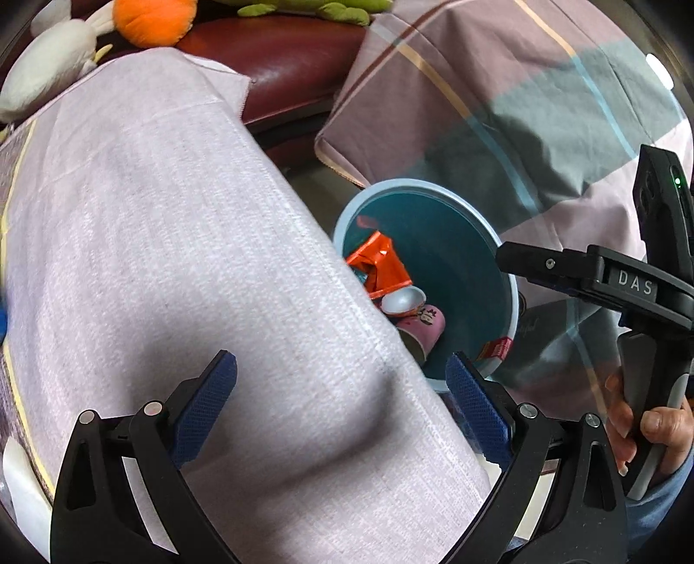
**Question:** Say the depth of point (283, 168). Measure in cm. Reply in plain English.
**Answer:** 63.8 cm from the camera.

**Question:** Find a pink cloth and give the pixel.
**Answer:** (174, 260)

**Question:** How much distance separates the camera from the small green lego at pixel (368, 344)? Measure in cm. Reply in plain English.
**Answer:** I don't see a small green lego.

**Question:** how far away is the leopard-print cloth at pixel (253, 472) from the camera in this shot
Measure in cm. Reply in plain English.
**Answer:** This image doesn't seem to have a leopard-print cloth in it.

